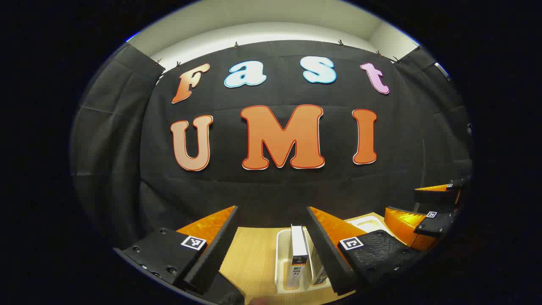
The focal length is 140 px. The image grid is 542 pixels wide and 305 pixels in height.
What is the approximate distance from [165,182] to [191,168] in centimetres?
26.8

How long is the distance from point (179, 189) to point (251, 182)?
1.555 feet

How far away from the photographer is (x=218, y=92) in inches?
24.31

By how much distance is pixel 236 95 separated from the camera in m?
0.603

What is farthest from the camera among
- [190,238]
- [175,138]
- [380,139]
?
[175,138]

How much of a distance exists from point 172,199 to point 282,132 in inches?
32.31

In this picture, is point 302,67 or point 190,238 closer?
point 190,238

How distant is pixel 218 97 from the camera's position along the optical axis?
2.023ft

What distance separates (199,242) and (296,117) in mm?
592

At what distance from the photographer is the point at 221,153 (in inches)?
24.46

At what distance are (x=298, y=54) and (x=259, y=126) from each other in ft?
1.816

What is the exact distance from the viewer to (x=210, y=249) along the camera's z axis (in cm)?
6.0

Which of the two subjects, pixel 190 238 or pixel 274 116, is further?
pixel 274 116

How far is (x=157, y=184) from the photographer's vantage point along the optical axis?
65.8 cm

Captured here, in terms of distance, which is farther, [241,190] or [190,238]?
[241,190]

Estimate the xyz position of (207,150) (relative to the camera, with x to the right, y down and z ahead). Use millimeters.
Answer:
(-318, -28, 630)

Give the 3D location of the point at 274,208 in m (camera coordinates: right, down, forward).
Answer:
(0.021, 0.303, 0.633)

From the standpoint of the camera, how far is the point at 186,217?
2.267 ft

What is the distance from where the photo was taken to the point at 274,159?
588 millimetres

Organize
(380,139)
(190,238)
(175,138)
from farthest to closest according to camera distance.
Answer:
(175,138) → (380,139) → (190,238)

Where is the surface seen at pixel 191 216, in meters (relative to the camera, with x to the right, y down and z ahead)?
(-0.512, 0.451, 0.688)

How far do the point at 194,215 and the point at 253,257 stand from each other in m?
0.505

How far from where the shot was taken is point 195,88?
63.9 centimetres
